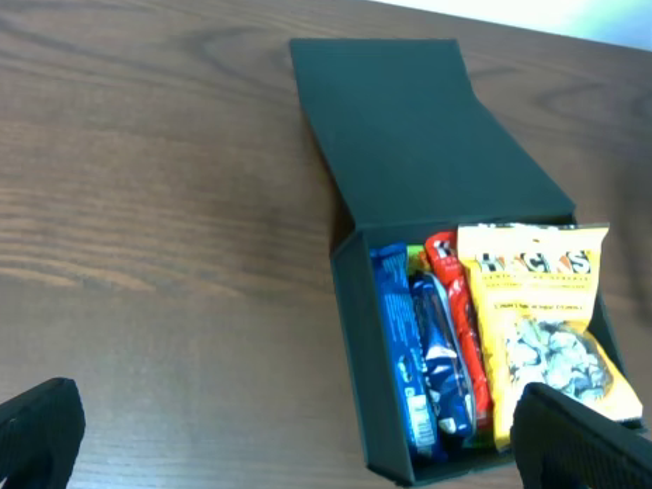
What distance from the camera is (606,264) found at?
497 millimetres

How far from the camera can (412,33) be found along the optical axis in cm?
52.7

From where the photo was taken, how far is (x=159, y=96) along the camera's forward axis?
423 mm

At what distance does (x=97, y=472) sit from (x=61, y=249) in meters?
0.18

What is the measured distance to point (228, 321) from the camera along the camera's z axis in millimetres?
380

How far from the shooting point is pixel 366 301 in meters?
0.36

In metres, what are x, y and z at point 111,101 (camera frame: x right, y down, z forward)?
(-0.200, -0.133, 0.409)

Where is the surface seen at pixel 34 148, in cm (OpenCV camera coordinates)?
(-25.4, -8.4, 37.8)

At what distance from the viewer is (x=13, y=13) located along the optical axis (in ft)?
1.34

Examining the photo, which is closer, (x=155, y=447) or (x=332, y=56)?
(x=155, y=447)

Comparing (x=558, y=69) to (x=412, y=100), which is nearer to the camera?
(x=412, y=100)

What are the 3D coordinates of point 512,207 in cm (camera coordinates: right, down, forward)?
(15.8, -3.2, 40.0)

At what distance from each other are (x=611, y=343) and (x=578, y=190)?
0.661 ft

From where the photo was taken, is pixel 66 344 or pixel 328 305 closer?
pixel 66 344

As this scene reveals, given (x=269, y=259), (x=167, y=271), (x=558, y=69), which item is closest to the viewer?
(x=167, y=271)

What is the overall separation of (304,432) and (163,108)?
1.036 ft

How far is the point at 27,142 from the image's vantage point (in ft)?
1.24

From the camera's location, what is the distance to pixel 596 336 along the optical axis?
39.2 centimetres

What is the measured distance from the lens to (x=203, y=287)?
0.38 meters

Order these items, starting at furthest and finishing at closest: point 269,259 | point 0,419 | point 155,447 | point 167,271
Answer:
point 269,259, point 167,271, point 155,447, point 0,419

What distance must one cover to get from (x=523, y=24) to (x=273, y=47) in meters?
0.32

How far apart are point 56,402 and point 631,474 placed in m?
0.10

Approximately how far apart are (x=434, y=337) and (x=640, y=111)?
1.413 feet
